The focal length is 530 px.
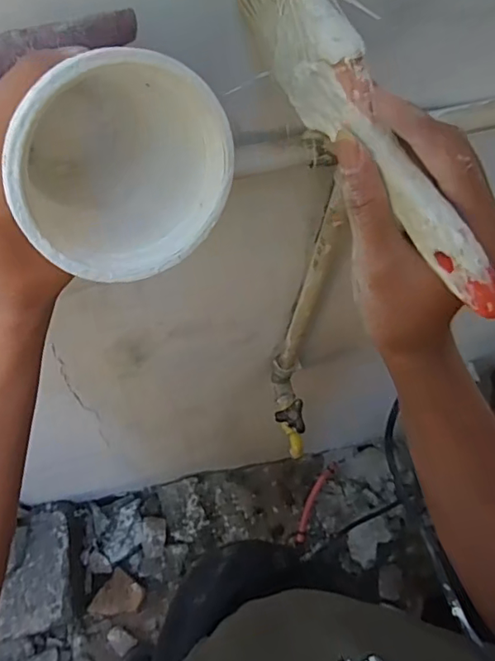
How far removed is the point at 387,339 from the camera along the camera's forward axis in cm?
29.3

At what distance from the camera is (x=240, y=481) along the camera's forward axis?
4.937 ft

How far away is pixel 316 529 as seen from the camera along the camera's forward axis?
1.512 m

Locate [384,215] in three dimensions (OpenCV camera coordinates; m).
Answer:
(0.063, -0.054, 0.243)

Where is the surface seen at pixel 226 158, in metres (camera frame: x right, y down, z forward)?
(-0.009, -0.073, 0.216)

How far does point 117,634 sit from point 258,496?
462 mm

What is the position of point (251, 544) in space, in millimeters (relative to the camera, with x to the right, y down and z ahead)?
(3, 215, 583)

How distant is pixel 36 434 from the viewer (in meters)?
1.295

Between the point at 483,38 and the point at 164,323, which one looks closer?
the point at 483,38

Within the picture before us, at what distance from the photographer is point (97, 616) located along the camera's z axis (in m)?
1.398

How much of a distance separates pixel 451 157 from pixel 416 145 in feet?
0.050

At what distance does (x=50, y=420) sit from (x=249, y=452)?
528 mm

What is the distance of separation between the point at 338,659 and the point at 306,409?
1209 millimetres

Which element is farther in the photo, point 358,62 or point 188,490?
point 188,490

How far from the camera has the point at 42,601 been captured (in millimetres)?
1254

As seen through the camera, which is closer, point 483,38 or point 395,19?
point 395,19

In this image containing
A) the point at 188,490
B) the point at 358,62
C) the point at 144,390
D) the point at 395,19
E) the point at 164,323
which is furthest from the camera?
the point at 188,490

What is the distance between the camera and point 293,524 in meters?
1.513

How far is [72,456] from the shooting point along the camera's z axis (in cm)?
135.1

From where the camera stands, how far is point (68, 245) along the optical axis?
0.209 metres

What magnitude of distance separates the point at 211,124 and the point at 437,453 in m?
0.241

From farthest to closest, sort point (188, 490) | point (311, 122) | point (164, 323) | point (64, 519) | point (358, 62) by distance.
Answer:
point (188, 490), point (64, 519), point (164, 323), point (311, 122), point (358, 62)

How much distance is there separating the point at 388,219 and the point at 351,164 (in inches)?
1.23
